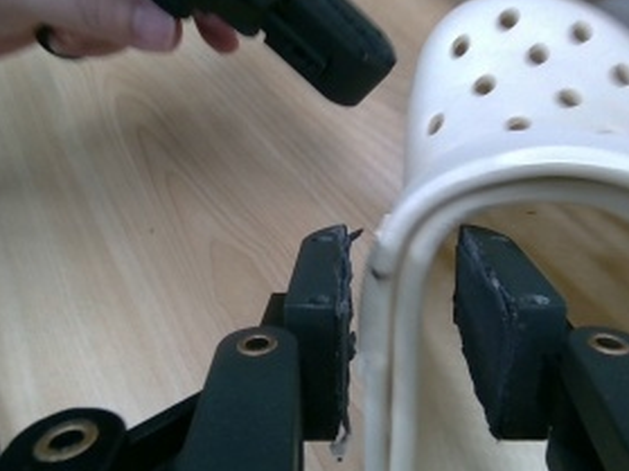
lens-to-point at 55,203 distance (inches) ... 12
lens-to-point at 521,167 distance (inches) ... 3
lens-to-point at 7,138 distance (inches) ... 14
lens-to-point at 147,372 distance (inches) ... 9
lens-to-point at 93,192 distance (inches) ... 11
